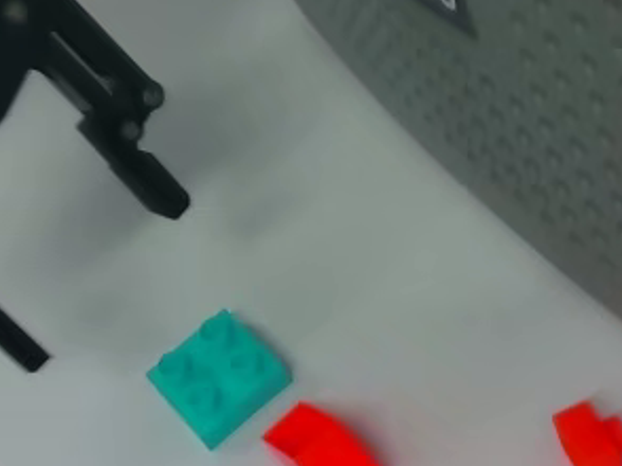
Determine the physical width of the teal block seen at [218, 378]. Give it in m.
0.032 m
